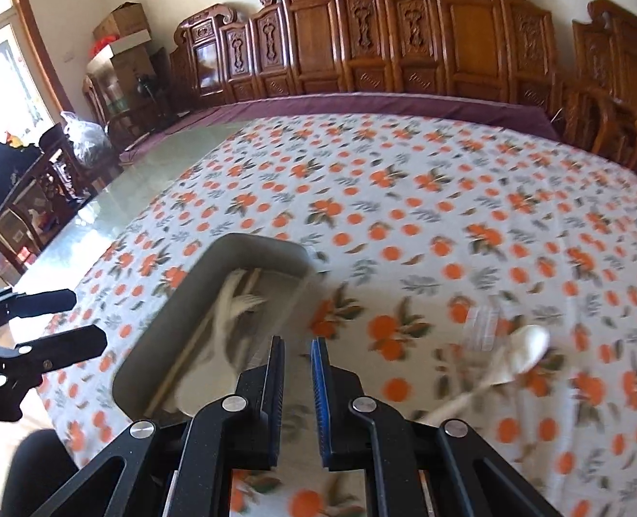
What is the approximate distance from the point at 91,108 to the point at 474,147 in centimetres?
222.6

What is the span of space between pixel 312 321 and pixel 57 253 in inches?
26.68

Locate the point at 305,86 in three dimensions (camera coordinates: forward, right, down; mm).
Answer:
(1260, -49, -829)

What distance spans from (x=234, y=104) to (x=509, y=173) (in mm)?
1459

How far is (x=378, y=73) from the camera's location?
1077 millimetres

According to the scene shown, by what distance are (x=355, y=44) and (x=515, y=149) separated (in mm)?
962

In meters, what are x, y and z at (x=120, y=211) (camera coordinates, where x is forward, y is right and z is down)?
(0.555, -0.441, -0.112)

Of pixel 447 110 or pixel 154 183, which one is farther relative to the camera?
pixel 447 110

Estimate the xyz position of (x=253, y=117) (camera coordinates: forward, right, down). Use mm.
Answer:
(1135, -263, -597)

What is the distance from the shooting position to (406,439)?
0.06 metres

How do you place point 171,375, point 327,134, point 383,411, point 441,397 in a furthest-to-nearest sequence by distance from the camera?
1. point 327,134
2. point 171,375
3. point 441,397
4. point 383,411

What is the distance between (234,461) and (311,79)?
1473mm

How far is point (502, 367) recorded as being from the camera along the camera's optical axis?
0.20 metres

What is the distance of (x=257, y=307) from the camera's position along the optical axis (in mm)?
296

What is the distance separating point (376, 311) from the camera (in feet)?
0.89

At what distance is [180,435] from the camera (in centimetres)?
6.6

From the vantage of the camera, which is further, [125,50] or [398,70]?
[125,50]

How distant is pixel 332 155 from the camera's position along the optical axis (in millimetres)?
501

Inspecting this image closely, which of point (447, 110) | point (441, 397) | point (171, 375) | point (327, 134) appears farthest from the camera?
point (447, 110)

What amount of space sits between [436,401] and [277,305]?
0.18m

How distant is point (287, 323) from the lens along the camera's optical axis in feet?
0.74

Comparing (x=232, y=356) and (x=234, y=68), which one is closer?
(x=232, y=356)

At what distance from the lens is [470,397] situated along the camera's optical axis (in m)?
0.19
